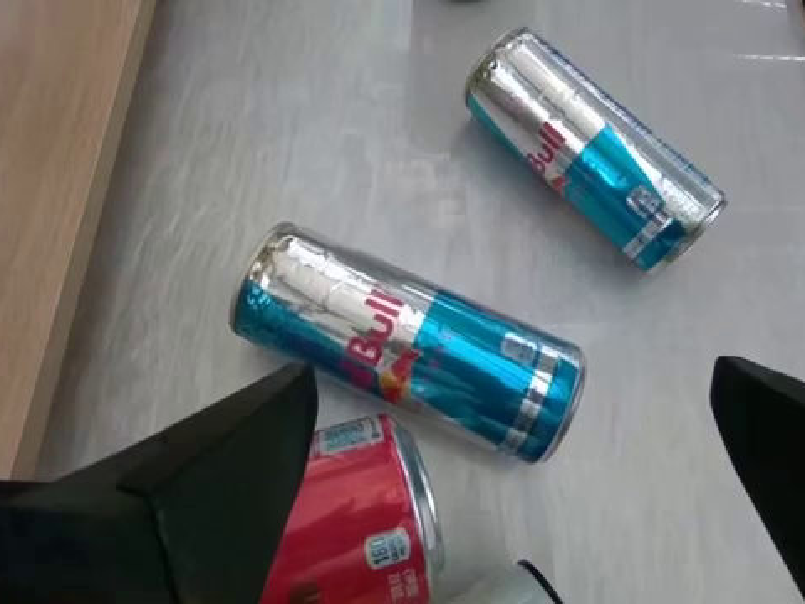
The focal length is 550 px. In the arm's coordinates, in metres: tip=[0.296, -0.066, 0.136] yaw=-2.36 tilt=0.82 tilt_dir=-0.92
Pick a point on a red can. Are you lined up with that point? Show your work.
Red can: at (358, 554)
Going straight down, the gripper lands at: (440, 486)
Gap right in the image ≈ -0.031 m
Gap up in the image ≈ -0.028 m
Image right, in the arm's axes = (cos(yaw), sin(yaw)) = (cos(-2.36), sin(-2.36)) = (-0.710, -0.704)
Image up, in the arm's axes = (-sin(yaw), cos(yaw)) = (0.704, -0.710)
Move = gap right * image right + gap up * image up = -0.031 * (-0.710, -0.704) + (-0.028) * (0.704, -0.710) = (0.002, 0.042) m
Target = tip + move = (0.296, -0.066) + (0.002, 0.042) = (0.298, -0.024) m
Distance to move = sqrt(0.002^2 + 0.042^2) = 0.042 m
Lined up (within 0.02 m)? 0.042 >= 0.02, so no
